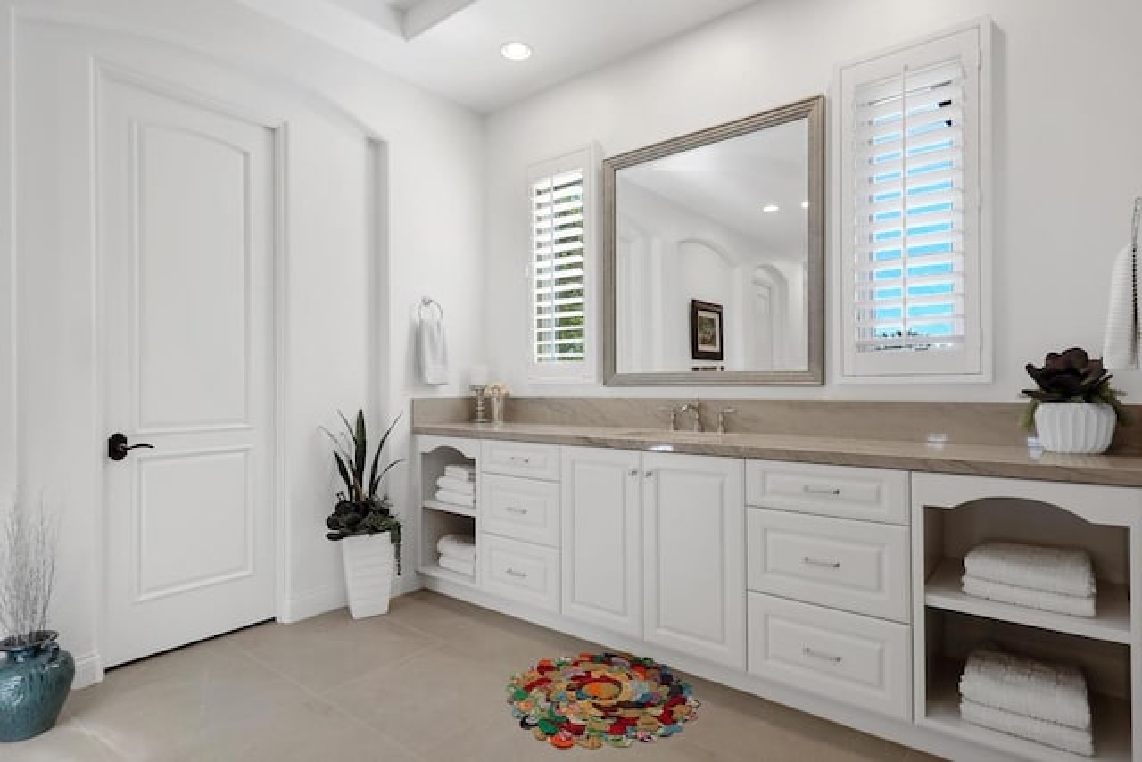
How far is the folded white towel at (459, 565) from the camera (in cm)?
330.9
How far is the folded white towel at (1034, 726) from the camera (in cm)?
177.2
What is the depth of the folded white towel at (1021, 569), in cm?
182.9
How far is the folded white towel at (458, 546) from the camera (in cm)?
337.1
